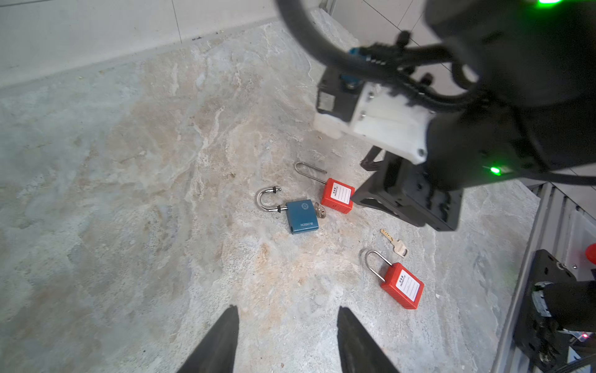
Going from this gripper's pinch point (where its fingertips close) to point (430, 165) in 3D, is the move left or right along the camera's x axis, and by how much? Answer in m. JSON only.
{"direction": "right", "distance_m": 0.110}

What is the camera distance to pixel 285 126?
15.08 inches

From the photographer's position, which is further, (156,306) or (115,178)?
(115,178)

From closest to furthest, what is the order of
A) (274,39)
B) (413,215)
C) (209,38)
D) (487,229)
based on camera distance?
(413,215) < (487,229) < (209,38) < (274,39)

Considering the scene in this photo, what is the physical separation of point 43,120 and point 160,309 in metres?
0.299

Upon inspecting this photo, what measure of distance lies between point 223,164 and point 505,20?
30.6 cm

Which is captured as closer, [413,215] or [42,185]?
[413,215]

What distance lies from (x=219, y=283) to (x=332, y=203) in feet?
0.623

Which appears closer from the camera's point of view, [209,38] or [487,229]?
[487,229]

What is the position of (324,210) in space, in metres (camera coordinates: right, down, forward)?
(0.057, 0.018, 0.323)

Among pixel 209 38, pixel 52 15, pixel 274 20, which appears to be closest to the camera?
pixel 52 15

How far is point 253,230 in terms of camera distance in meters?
0.291

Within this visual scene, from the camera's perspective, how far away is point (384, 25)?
573mm

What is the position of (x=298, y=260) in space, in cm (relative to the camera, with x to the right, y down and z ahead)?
(1.5, 8.1, 28.9)

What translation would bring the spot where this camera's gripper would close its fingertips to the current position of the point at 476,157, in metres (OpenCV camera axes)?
(0.122, -0.075, 0.038)

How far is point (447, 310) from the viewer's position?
12.19 inches

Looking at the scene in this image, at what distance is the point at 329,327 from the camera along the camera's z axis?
263 millimetres

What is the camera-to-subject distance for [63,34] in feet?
1.040

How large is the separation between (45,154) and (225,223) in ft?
0.811

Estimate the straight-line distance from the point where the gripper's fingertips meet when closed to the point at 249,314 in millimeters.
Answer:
179

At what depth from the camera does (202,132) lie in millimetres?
338

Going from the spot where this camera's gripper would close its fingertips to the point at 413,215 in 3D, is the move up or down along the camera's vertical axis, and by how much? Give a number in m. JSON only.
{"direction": "up", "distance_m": 0.037}

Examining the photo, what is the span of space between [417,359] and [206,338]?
319 mm

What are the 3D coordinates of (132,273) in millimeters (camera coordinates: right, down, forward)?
(-178, 80, 240)

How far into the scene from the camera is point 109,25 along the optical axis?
0.346 metres

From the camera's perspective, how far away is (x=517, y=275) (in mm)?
364

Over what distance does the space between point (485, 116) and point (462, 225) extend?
34.3 centimetres
